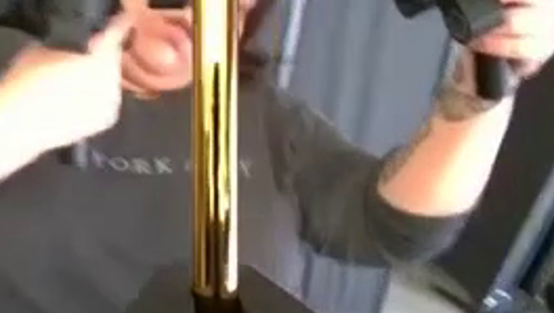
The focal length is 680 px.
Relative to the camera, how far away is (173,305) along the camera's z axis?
86mm

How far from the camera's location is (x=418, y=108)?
2.276 m

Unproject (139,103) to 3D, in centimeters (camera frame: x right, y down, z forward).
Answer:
(-14.2, -5.4, 68.7)

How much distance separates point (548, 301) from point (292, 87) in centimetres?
146.1

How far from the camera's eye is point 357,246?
83.6 centimetres

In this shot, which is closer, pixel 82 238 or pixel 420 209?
pixel 82 238

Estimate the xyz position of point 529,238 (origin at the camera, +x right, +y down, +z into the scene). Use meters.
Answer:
(0.863, 0.290, 2.555)

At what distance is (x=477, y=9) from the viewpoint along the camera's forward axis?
566 millimetres

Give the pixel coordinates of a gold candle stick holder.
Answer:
[202,47]

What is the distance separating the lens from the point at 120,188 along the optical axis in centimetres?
67.6

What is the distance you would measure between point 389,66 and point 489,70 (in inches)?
62.19

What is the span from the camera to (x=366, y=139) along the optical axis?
224.2 centimetres

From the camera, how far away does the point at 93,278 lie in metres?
0.643

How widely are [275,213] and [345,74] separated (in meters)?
1.403

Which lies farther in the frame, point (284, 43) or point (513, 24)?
point (284, 43)

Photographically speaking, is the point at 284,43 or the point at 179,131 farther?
the point at 284,43

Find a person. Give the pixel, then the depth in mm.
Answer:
[99, 194], 663 mm

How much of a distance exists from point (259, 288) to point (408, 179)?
689 mm

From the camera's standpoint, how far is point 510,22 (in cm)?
59.2
